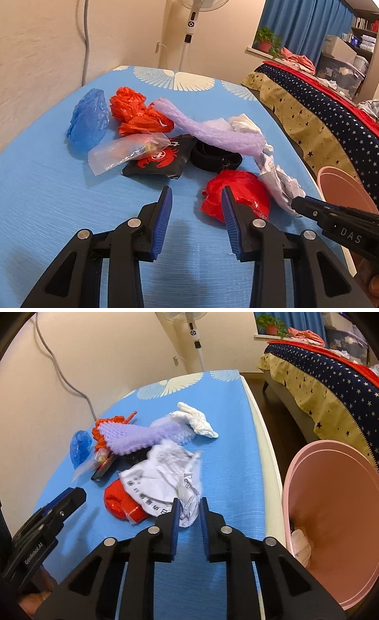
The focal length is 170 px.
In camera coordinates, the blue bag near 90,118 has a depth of 17.3 centimetres.
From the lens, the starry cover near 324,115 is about 44.7 centimetres away.
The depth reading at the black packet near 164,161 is 19.6 centimetres.
